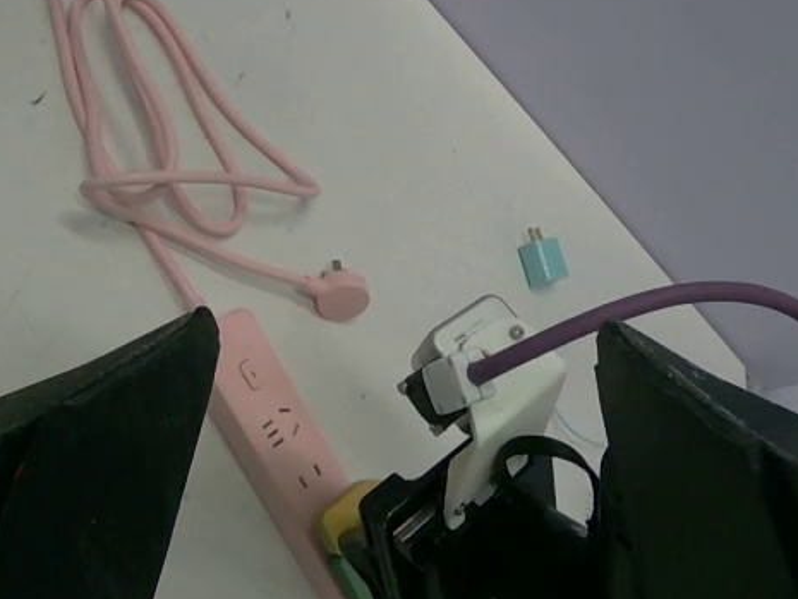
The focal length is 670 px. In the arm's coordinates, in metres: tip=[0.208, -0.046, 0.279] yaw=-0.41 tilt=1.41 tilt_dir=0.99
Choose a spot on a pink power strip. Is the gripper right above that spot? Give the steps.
Pink power strip: at (272, 433)
Where the gripper would land: (20, 463)
Error right in the image ≈ 0.119 m
Error up in the image ≈ 0.029 m
Image right, in the arm's axes = (cos(yaw), sin(yaw)) = (cos(-0.41), sin(-0.41)) = (0.917, -0.399)
Image up, in the arm's axes = (-sin(yaw), cos(yaw)) = (0.399, 0.917)
Move = error right × image right + error up × image up = 0.119 × (0.917, -0.399) + 0.029 × (0.399, 0.917) = (0.121, -0.021) m
New position = tip + move = (0.208, -0.046) + (0.121, -0.021) = (0.329, -0.067) m
Distance to move = √(0.121² + (-0.021)²) = 0.123 m
Lined up (within 0.02 m)? 0.123 ≥ 0.02, so no
